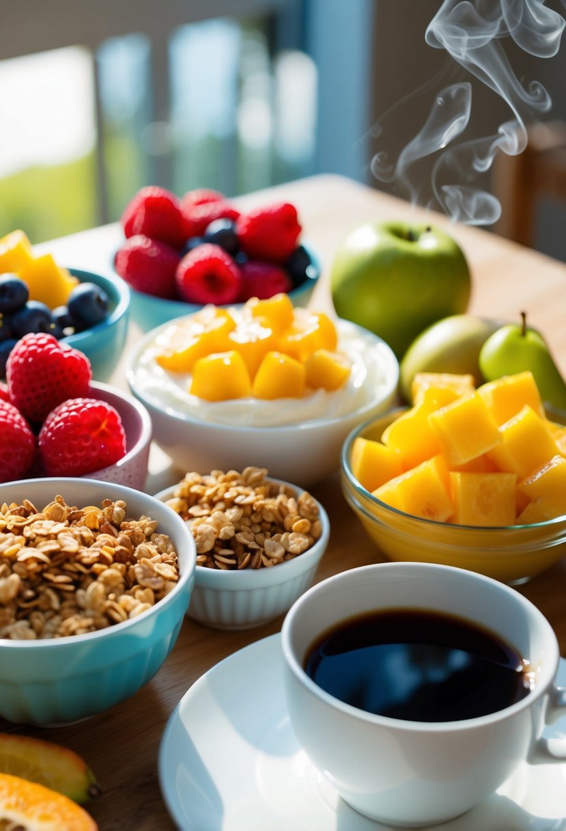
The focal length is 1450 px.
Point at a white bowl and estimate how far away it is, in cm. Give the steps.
Position in the image: (261, 443)
Edge pixels: (153, 430), (390, 406)
Apparent span = √((390 - 153)² + (430 - 406)²) = 238 px
True span ≈ 11.0 cm
Depth = focal length × true span / apparent span = 1450 × 11.0 / 238 = 67.0 cm
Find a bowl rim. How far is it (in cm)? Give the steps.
Position in the image: (281, 429)
Edge pixels: (132, 391), (393, 393)
Apparent span = √((393 - 132)² + (393 - 391)²) = 261 px
True span ≈ 12.4 cm
Depth = focal length × true span / apparent span = 1450 × 12.4 / 261 = 68.9 cm
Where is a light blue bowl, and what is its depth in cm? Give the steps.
Position in the image: (173, 309)
Edge pixels: (131, 316), (319, 276)
Apparent span = √((319 - 131)² + (316 - 276)²) = 192 px
True span ≈ 10.5 cm
Depth = focal length × true span / apparent span = 1450 × 10.5 / 192 = 79.3 cm
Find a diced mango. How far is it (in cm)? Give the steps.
Position in the image: (420, 491)
Edge pixels: (373, 493), (448, 491)
Apparent span = √((448 - 373)² + (493 - 491)²) = 75 px
True span ≈ 3.1 cm
Depth = focal length × true span / apparent span = 1450 × 3.1 / 75 = 59.9 cm
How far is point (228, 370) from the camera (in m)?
0.666
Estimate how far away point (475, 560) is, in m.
0.604
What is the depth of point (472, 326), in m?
0.753
